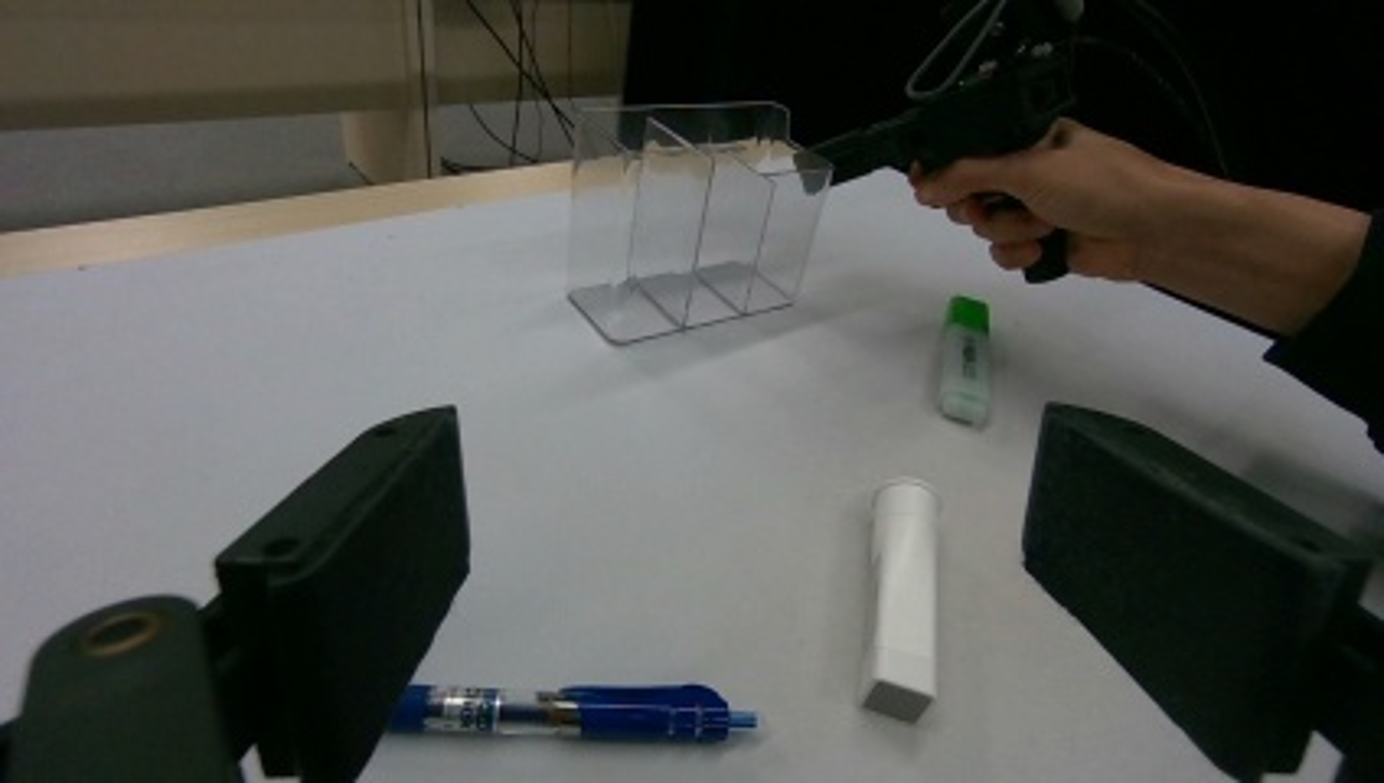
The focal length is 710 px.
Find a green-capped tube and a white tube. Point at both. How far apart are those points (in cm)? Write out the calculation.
Green-capped tube: at (967, 357), depth ~ 38.1 cm
White tube: at (902, 595), depth ~ 23.5 cm
Difference across the image ~ 11.7 cm
Depth difference = 38.1 - 23.5 = 14.6 cm
Total distance = sqrt(difference across the image**2 + depth difference**2) = sqrt(11.7**2 + 14.6**2) = 18.7 cm
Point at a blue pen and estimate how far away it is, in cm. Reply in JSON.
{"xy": [572, 716], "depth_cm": 19.9}
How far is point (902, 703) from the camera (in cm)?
21.4
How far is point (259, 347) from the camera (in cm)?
32.0
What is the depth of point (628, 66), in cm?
151.2
